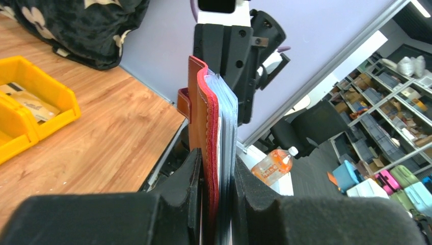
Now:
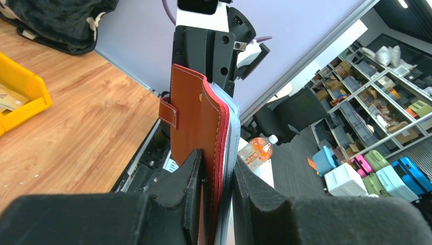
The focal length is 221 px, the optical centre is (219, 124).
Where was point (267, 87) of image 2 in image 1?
[284, 99]
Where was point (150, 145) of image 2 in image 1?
[170, 156]
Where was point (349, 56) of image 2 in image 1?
[368, 68]
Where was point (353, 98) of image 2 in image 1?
[375, 110]
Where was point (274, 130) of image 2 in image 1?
[292, 143]
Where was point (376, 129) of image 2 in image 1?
[401, 143]
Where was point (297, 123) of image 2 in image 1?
[316, 136]
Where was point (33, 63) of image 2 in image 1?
[65, 78]
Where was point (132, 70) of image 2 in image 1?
[153, 83]
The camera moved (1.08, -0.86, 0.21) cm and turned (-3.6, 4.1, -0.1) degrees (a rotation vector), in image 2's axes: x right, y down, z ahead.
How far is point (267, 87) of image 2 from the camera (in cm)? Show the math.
In image 1: (284, 99)
Lens distortion: small
Without the rotation = (284, 99) rotated by (3.6, -4.1, 0.1) degrees = (268, 86)
Parallax in x = 268 - 267 = 1 px, too small to triangulate
Depth ≈ 87.8 cm
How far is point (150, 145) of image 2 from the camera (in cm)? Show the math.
In image 1: (170, 156)
Lens distortion: small
Without the rotation = (170, 156) rotated by (3.6, -4.1, 0.1) degrees = (153, 142)
Parallax in x = 153 - 150 = 3 px, too small to triangulate
Depth ≈ 67.2 cm
